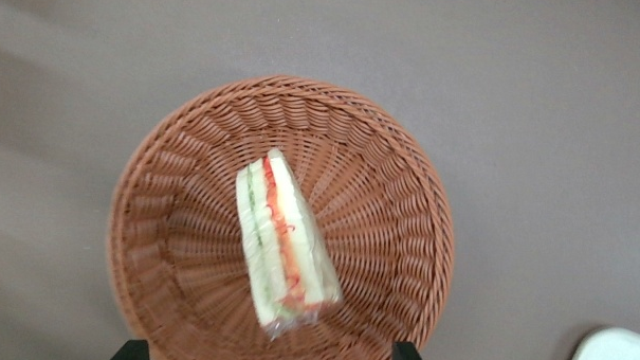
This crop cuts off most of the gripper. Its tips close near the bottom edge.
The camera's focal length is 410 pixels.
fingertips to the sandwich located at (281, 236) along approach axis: 14.0 centimeters
